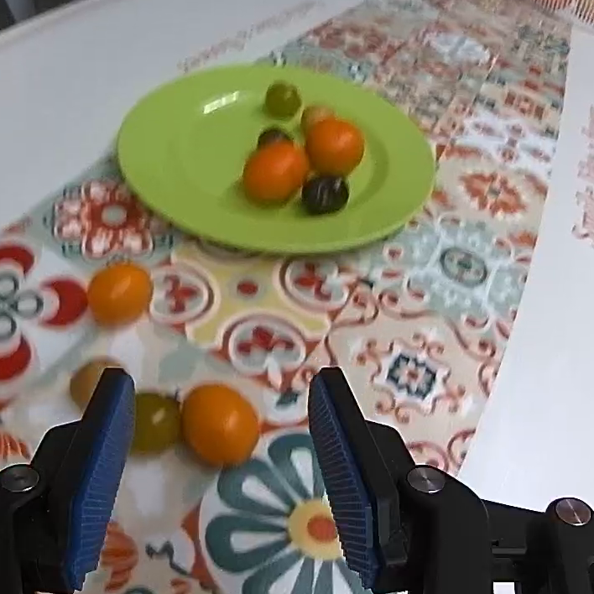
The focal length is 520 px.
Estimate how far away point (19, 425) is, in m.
0.217
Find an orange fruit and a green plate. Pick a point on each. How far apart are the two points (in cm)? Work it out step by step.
Orange fruit: at (221, 426), depth ≈ 19.6 cm
Green plate: at (188, 138), depth ≈ 37.0 cm
Gap across the image ≈ 14.9 cm
Depth gap = 37.0 - 19.6 = 17.4 cm
Distance = √(gap across the image² + depth gap²) = √(14.9² + 17.4²) = 22.9 cm
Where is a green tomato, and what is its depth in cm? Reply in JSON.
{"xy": [281, 96], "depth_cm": 38.0}
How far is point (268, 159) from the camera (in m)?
0.302
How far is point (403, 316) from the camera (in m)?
0.267
